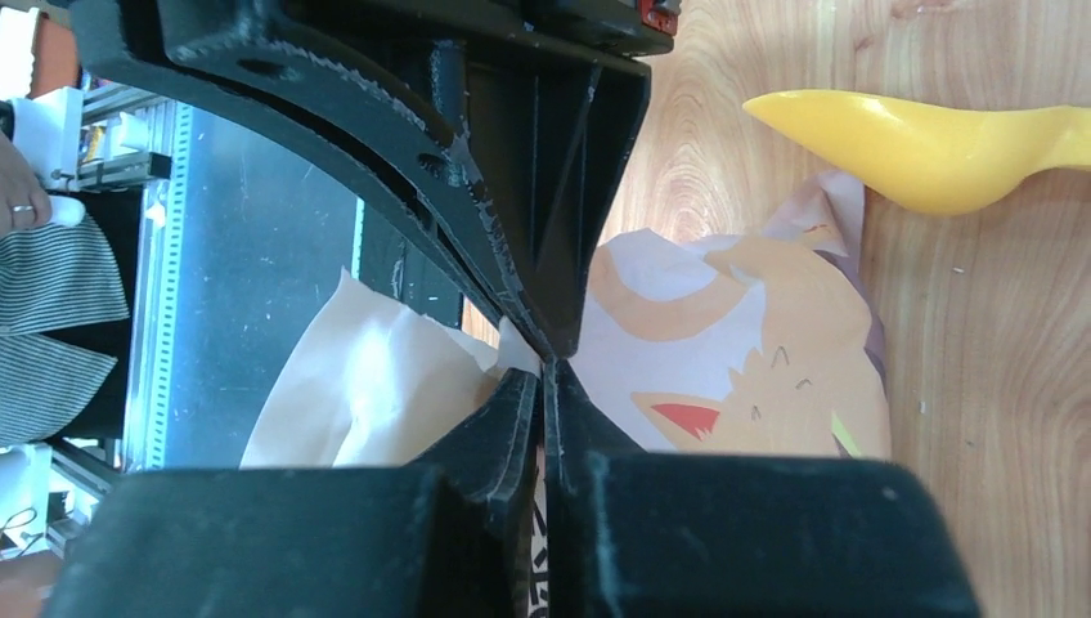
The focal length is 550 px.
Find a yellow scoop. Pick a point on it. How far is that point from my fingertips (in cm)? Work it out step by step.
Where the fingertips would meet: at (517, 373), depth ≈ 14.9 cm
Yellow scoop: at (944, 160), depth ≈ 21.7 cm
Ahead = object depth - fingertip depth = 21.7 - 14.9 = 6.8 cm
Right of the fingertips ≈ 16.7 cm
Down from the fingertips ≈ -7.6 cm
Distance = √(ahead² + right² + down²) = √(6.8² + 16.7² + (-7.6)²) = 19.6 cm
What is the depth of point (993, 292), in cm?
24.8
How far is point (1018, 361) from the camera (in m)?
0.242
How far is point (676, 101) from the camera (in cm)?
33.8
